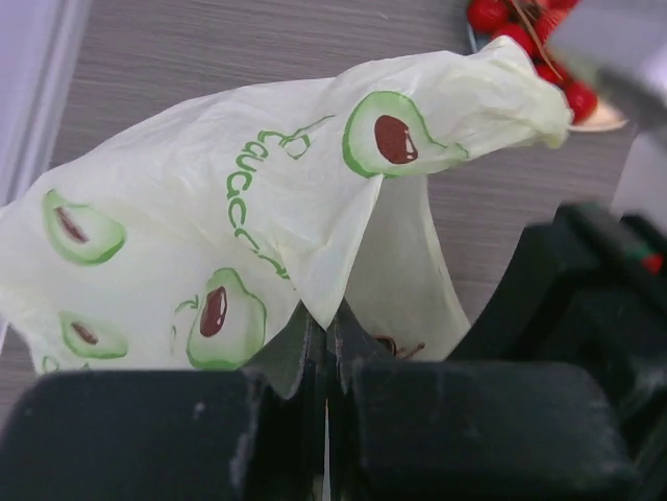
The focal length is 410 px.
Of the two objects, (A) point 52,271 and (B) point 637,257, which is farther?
(A) point 52,271

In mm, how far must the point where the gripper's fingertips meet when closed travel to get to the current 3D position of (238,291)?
42

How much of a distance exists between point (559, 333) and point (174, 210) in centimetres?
14.5

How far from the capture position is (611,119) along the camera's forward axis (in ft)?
1.243

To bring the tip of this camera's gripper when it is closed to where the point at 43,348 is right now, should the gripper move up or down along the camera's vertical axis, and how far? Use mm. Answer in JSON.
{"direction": "down", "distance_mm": 28}

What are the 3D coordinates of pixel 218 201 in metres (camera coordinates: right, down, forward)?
(-0.045, -0.020, 0.159)

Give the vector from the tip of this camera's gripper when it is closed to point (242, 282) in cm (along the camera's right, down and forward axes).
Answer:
(-3.4, -0.6, 1.8)

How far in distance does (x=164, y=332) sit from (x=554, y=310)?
0.527 feet

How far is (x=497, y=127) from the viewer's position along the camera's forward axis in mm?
147

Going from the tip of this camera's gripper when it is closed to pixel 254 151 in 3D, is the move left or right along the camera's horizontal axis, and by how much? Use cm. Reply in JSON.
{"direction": "left", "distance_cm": 2.7}

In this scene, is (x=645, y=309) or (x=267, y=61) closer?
(x=645, y=309)

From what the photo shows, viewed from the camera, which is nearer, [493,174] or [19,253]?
[19,253]

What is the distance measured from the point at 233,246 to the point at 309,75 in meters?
0.274

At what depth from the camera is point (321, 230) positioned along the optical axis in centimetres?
13.8

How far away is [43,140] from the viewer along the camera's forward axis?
0.371 m

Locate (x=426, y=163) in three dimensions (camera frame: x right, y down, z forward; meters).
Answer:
(0.033, -0.032, 0.147)

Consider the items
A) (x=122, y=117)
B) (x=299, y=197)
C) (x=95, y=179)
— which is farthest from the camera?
(x=122, y=117)

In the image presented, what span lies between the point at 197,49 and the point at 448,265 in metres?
0.306

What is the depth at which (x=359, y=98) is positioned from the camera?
143 mm

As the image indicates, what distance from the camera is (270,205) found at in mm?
149

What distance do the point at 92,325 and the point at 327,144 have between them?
0.461 ft

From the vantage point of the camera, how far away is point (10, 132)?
39.6cm

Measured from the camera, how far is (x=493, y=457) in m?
0.030

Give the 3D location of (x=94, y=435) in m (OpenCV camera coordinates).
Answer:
(-0.019, 0.014, 0.031)

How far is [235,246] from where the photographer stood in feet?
0.533

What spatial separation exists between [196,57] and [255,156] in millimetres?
285

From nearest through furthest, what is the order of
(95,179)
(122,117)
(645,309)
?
(645,309), (95,179), (122,117)
